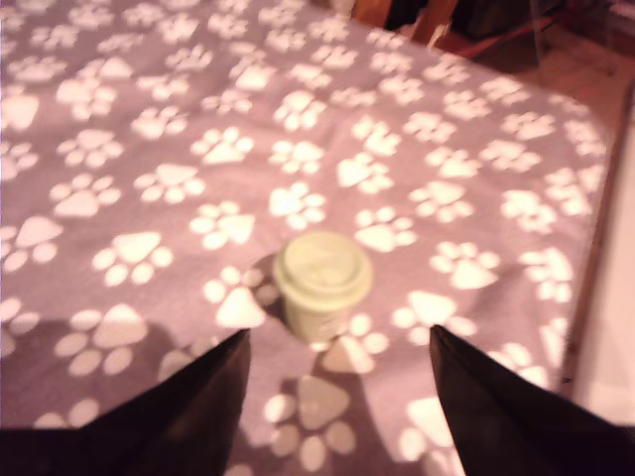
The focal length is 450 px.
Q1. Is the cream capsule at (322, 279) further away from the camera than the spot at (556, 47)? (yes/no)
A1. no

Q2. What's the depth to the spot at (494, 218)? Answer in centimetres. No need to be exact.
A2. 25 centimetres

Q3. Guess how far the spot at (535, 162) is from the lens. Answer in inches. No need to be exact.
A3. 11 inches

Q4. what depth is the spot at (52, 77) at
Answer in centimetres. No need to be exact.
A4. 29 centimetres

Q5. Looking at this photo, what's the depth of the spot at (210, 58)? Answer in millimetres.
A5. 328 millimetres

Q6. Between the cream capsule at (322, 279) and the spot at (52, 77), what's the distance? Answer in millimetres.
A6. 253 millimetres

